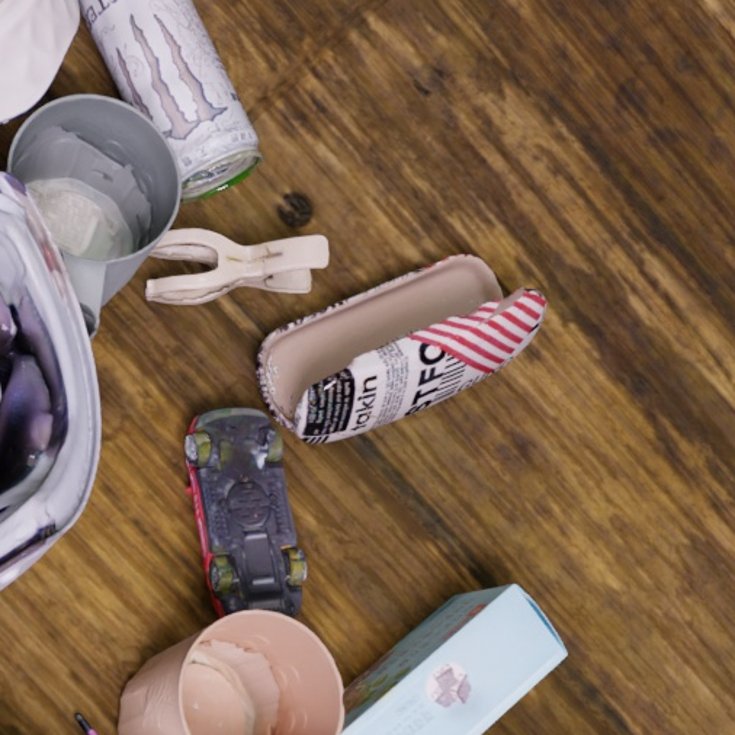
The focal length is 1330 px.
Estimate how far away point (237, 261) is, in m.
0.71
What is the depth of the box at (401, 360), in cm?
74.7
